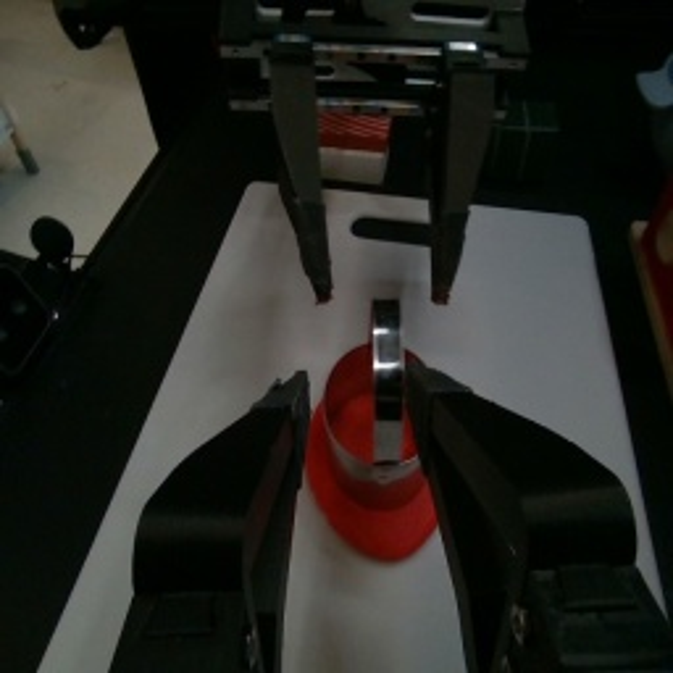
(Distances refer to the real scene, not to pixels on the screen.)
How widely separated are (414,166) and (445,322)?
14.1cm

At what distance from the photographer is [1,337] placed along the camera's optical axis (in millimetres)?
267

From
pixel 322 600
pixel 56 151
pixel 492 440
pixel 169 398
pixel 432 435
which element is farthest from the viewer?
pixel 56 151

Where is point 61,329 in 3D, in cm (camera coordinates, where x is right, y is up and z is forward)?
(-19.7, 0.3, 29.2)

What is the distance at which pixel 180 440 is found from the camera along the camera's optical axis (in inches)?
9.75

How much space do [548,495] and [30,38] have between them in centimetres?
325.3

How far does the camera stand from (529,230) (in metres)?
0.321

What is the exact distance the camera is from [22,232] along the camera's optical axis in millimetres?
1511

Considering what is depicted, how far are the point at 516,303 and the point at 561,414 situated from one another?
0.223 ft

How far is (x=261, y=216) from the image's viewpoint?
0.348 meters

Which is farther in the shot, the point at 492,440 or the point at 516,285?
the point at 516,285

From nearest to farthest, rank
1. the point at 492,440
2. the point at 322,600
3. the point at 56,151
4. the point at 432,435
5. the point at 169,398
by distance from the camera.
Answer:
the point at 492,440, the point at 432,435, the point at 322,600, the point at 169,398, the point at 56,151

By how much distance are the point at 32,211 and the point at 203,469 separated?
1918 millimetres

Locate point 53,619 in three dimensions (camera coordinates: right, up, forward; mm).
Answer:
(-140, -105, 202)

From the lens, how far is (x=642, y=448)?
227 mm

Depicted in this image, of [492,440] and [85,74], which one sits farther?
[85,74]

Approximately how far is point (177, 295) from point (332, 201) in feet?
0.457

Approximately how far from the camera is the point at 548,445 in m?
0.085

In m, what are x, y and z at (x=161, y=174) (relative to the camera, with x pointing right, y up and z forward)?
(-0.166, 0.115, 0.388)

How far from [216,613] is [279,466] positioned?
0.032 metres

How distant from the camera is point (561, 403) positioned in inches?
9.63

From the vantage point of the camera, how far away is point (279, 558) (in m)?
0.106

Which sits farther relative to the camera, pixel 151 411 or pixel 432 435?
pixel 151 411
